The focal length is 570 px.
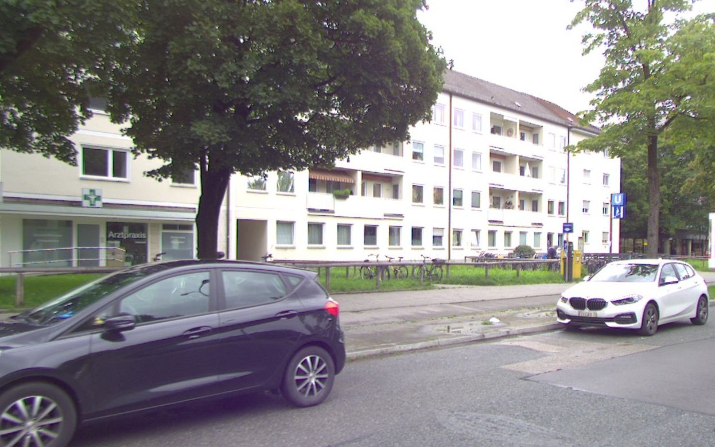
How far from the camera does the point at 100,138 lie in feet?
87.4

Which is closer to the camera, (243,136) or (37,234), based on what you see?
(243,136)

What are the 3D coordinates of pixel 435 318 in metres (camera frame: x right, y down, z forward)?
(1.69, 1.96, 12.07)

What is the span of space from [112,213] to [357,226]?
49.4 feet

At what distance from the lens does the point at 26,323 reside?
14.8 ft

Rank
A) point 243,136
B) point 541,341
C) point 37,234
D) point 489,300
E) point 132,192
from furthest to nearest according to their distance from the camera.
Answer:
point 132,192 > point 37,234 > point 489,300 > point 243,136 > point 541,341

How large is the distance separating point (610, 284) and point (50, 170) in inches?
920

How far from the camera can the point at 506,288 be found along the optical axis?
61.1ft

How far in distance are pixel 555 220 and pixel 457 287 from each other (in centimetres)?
3637

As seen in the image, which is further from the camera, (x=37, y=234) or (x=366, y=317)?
(x=37, y=234)

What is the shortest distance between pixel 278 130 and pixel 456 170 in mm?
29957

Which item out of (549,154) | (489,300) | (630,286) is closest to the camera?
(630,286)

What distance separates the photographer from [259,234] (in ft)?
108

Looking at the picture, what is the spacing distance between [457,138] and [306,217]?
1504cm

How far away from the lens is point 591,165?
183ft

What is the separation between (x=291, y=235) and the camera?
33.4 metres

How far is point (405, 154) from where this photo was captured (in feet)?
129

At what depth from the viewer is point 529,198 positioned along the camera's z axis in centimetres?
5126

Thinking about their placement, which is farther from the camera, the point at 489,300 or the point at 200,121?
the point at 489,300

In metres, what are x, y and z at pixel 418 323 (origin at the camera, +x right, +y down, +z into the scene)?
(1.22, 1.94, 11.30)

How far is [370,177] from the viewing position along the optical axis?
38.6m

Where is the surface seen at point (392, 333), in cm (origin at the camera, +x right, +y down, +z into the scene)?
(64, 189, 1005)

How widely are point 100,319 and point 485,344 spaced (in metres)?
6.58
